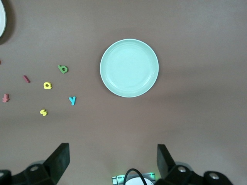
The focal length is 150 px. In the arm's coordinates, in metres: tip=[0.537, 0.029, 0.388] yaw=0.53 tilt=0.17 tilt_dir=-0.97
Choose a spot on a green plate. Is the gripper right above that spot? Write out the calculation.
Green plate: pixel (129, 67)
Where the gripper would land: (119, 79)
Error right in the picture ≈ 0.039 m
Error up in the picture ≈ 0.042 m
Picture right, in the arm's axes = (cos(yaw), sin(yaw)) = (cos(0.53), sin(0.53)) = (0.863, 0.506)
Picture up, in the arm's axes = (-sin(yaw), cos(yaw)) = (-0.506, 0.863)
Move = error right × picture right + error up × picture up = 0.039 × (0.863, 0.506) + 0.042 × (-0.506, 0.863) = (0.012, 0.056) m
Target = tip + move = (0.537, 0.029) + (0.012, 0.056) = (0.549, 0.085) m
Distance to move = √(0.012² + 0.056²) = 0.057 m
Lined up (within 0.02 m)? 0.057 ≥ 0.02, so no
